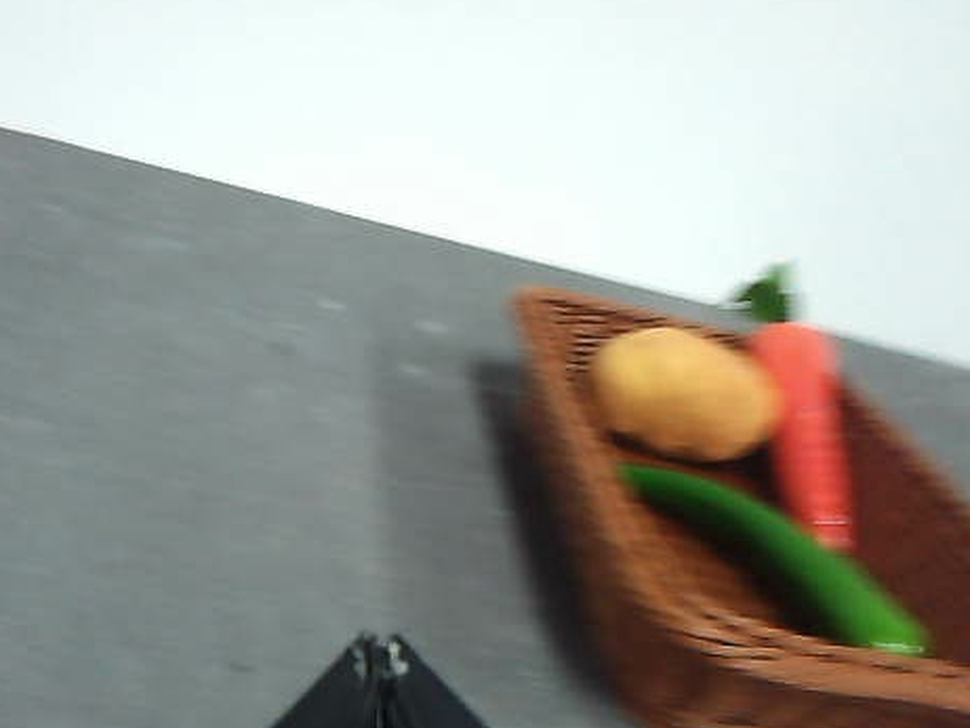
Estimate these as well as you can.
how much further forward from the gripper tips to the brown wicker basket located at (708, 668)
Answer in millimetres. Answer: 130 millimetres
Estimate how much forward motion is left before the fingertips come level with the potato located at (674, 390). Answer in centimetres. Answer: 33.2 centimetres
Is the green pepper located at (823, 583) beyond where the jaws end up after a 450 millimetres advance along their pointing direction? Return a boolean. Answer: false
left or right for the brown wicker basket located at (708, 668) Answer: right
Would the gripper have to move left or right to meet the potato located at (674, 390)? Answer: right
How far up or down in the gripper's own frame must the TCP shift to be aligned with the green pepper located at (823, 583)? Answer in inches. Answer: down 3.9 inches
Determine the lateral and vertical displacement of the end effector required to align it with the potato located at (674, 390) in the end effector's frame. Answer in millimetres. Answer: right 142 millimetres; down 52 millimetres
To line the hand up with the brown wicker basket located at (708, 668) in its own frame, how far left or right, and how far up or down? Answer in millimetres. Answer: right 97 millimetres; down 81 millimetres
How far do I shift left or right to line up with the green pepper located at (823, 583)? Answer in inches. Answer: right 6.8 inches
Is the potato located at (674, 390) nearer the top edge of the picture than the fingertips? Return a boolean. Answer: true
